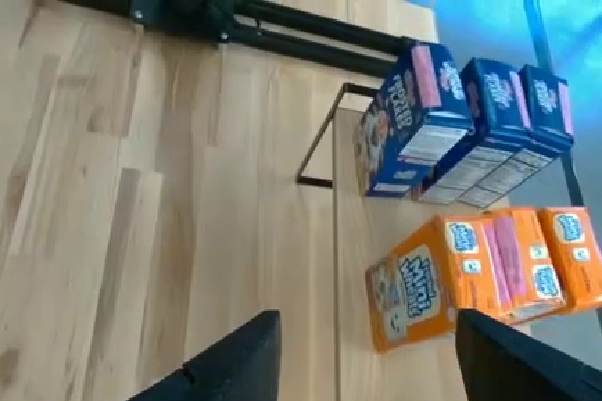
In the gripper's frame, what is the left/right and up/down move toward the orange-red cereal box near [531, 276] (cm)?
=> 12.1 cm right, then 6.4 cm down
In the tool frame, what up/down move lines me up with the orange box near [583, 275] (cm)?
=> 6.8 cm down
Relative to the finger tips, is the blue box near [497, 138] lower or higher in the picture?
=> higher
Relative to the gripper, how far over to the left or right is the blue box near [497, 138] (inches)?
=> 4.6 in right
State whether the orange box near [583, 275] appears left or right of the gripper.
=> right
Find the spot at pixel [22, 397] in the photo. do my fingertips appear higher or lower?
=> higher
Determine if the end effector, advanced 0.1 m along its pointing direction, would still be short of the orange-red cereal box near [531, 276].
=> yep
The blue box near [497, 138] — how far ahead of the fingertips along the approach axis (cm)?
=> 25.5 cm
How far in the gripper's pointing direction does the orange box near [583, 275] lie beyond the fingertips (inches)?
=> 7.3 in
